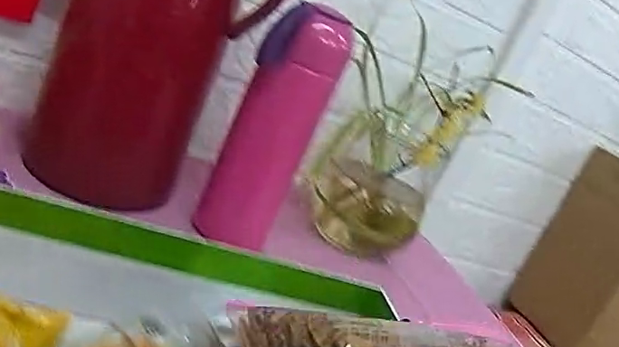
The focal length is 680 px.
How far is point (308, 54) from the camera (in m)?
0.47
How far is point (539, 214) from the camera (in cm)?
89.6
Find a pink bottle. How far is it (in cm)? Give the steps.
Position in the image: (280, 127)
Endpoints: (238, 109), (310, 143)
Span in the image = sqrt((310 - 238)^2 + (143 - 109)^2) = 80 px
Real span ≈ 6.0 cm
Distance = focal length * real span / span in the image = 680 * 6.0 / 80 = 51.0 cm
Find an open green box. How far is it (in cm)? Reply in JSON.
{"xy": [140, 231], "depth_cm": 34.9}
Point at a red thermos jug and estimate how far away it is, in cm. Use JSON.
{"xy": [166, 21], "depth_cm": 45.5}
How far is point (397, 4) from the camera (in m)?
0.65
